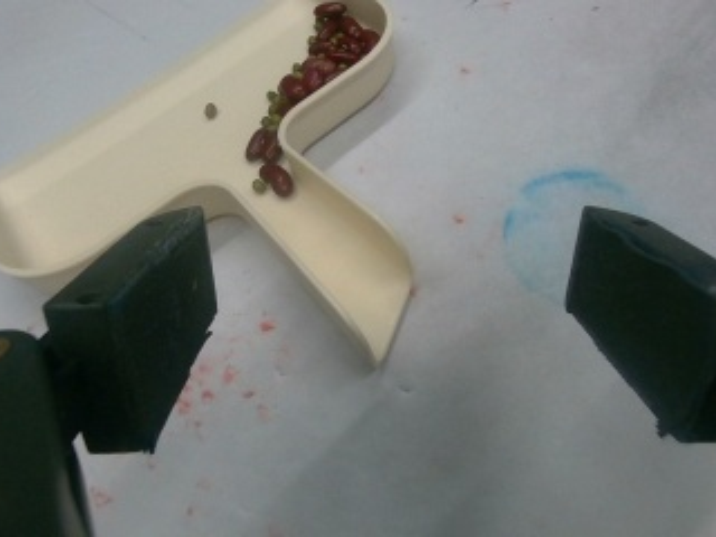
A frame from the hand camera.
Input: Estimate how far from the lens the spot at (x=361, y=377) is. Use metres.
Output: 0.134 m from the camera.
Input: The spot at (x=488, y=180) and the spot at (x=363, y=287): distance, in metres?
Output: Best guess: 0.056 m.
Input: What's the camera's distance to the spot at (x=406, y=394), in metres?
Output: Looks like 0.129 m.
